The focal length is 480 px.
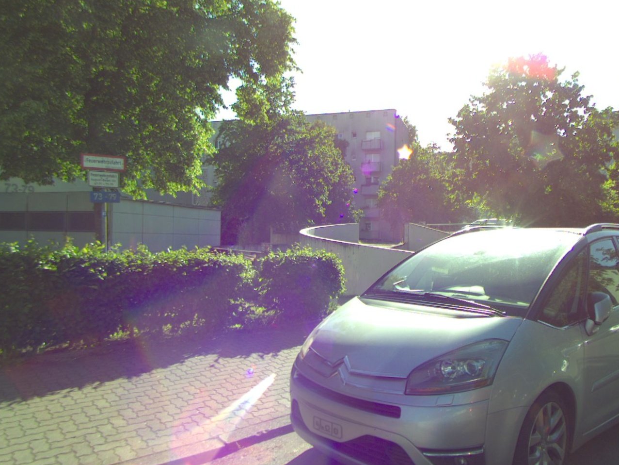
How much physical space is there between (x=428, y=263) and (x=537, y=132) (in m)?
12.1

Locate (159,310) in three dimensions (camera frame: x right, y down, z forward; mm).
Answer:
(-1974, 997, 6404)

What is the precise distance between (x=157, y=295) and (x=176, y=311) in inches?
16.4

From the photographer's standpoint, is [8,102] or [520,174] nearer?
[8,102]

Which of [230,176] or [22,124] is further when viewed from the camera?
[230,176]

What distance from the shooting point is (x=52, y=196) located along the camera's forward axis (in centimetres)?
1434

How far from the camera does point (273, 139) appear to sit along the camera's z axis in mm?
27471

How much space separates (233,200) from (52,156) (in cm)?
2018

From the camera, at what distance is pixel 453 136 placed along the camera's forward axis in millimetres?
15078

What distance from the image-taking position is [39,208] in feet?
47.7

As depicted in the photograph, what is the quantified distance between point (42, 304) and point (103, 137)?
418cm

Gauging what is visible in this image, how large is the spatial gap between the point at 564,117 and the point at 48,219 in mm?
18002

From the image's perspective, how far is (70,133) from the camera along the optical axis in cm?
966

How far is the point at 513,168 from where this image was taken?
45.9ft

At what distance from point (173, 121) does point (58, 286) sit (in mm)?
4399

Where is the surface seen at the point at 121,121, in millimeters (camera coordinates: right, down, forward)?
(-3437, -1963, 8940)

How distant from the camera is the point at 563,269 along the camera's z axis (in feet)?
10.5

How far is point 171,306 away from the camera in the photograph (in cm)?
652

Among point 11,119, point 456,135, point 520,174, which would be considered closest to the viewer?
point 11,119

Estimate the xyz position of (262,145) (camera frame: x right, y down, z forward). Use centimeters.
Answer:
(-259, -466, 2687)

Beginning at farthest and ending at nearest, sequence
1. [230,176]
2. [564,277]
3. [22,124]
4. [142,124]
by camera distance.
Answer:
1. [230,176]
2. [142,124]
3. [22,124]
4. [564,277]

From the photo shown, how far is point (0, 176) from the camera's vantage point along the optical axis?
348 inches
